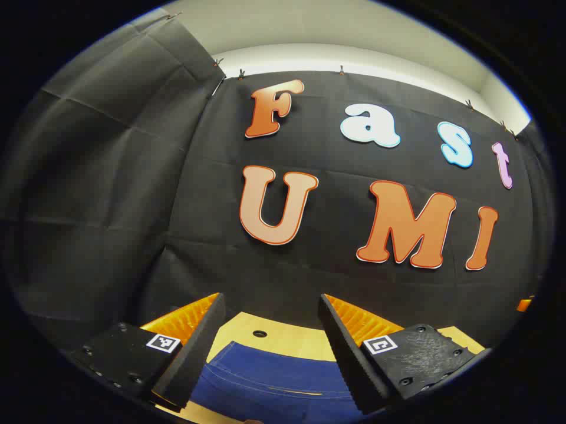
Operator: What depth would a depth sensor at the camera report for the spot at [382, 92]? Answer in a sentence.
Robot: The spot at [382, 92] sits about 505 millimetres away.
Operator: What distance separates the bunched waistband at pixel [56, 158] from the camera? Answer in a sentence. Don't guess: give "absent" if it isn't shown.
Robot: absent
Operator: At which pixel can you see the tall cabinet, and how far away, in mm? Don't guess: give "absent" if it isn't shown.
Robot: absent
Operator: Is the table at pixel [279, 333] out past 900 millimetres from the camera? Reply YES or NO. Don't guess: give "absent" if it isn't shown.
Robot: NO
